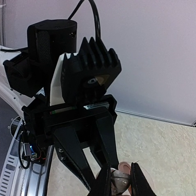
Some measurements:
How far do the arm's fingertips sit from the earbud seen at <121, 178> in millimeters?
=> 10 mm
